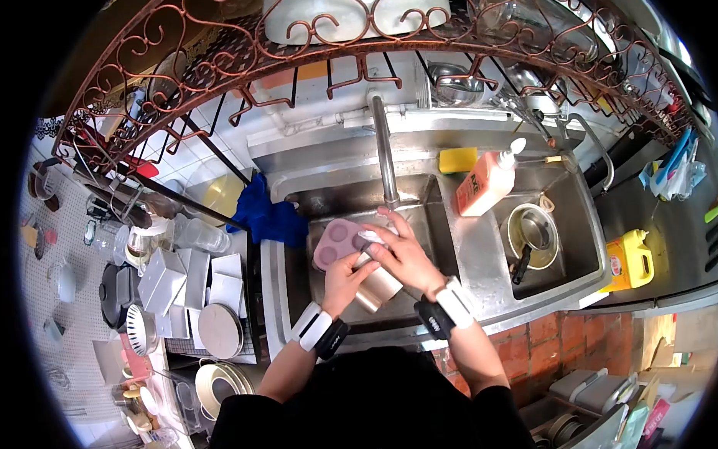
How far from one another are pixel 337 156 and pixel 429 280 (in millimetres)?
508

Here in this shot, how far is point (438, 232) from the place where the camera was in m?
0.785

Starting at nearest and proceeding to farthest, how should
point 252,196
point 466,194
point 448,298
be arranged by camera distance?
point 448,298 → point 466,194 → point 252,196

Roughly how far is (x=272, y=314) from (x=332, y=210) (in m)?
0.449

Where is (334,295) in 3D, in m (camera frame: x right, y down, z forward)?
(-0.041, 0.113, 0.366)

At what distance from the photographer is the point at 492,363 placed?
0.270m

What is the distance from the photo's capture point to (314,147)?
2.310 feet

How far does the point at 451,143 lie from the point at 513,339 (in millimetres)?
1197

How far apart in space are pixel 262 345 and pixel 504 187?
776 mm

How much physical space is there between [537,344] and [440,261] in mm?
981

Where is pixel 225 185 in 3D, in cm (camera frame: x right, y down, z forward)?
(-44.6, -13.5, 69.1)

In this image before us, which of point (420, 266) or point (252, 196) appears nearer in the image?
point (420, 266)

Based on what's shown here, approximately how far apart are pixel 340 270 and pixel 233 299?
365 mm

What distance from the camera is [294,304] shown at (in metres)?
0.589

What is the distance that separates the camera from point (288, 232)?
2.108 ft

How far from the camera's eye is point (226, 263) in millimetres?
586

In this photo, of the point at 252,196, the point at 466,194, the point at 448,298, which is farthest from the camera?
the point at 252,196

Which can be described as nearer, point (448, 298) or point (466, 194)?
point (448, 298)

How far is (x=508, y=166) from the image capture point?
1.258ft

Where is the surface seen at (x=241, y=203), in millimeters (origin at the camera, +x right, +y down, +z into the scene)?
(-340, -63, 625)

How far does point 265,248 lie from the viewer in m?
0.619

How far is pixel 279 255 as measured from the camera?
0.614 meters

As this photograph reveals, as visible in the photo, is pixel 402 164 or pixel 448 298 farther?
pixel 402 164
